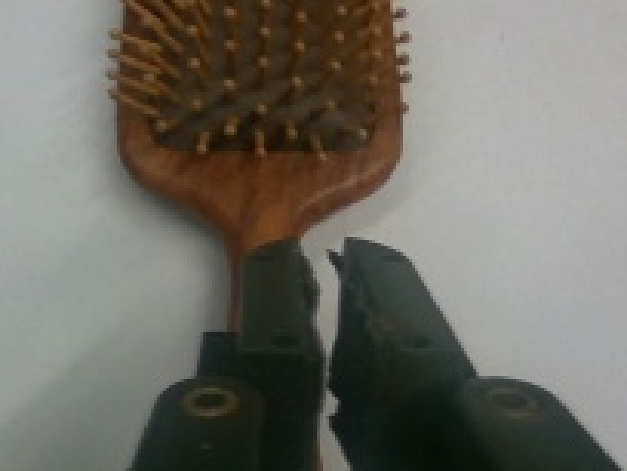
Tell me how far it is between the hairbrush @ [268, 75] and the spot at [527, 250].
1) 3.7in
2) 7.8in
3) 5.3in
1)
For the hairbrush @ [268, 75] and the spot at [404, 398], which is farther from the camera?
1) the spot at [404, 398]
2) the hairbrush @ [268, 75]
2)
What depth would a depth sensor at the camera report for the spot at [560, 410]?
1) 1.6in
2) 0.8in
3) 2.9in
3)
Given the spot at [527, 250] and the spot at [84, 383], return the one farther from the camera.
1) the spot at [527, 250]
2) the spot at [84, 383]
1)
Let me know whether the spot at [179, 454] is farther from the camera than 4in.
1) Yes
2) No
2)
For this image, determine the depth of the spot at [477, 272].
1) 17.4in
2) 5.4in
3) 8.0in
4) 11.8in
3)
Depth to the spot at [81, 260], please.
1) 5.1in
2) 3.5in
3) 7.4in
3)
